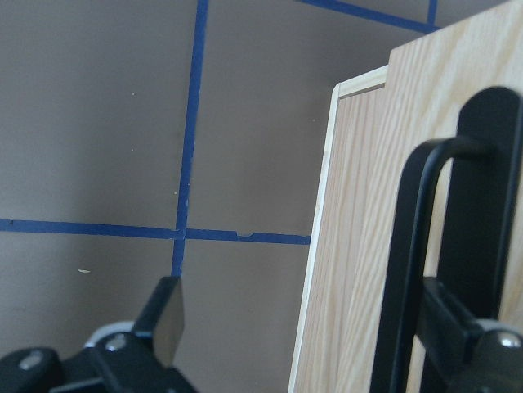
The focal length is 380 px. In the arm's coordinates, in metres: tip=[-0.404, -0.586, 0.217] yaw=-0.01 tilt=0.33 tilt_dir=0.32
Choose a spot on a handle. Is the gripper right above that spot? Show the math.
Handle: at (409, 270)
Where the gripper would land: (216, 215)
Gap right in the image: about 0.031 m
Gap up in the image: about 0.014 m, ignoring height (the point only appears below the landing spot because of the viewpoint)
Image right, in the arm's axes = (cos(yaw), sin(yaw)) = (cos(-0.01), sin(-0.01)) = (1.000, -0.010)
Image up, in the arm's axes = (-sin(yaw), cos(yaw)) = (0.010, 1.000)
Move = gap right * image right + gap up * image up = 0.031 * (1.000, -0.010) + 0.014 * (0.010, 1.000) = (0.031, 0.014) m
Goal = tip + move = (-0.404, -0.586) + (0.031, 0.014) = (-0.373, -0.572) m
Distance to move = sqrt(0.031^2 + 0.014^2) = 0.034 m
Lined up (within 0.02 m)? 0.034 >= 0.02, so no
